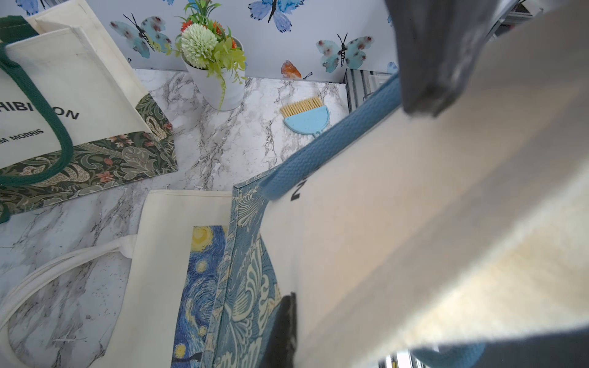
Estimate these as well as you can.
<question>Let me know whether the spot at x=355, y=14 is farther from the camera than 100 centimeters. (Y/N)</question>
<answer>N.</answer>
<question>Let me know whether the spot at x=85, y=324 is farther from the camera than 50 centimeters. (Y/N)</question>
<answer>N.</answer>
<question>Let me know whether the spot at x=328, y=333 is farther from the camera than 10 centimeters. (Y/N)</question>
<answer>N.</answer>
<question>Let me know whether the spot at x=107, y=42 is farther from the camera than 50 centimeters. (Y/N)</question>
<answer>N.</answer>
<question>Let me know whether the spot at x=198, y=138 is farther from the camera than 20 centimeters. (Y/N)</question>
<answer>Y.</answer>
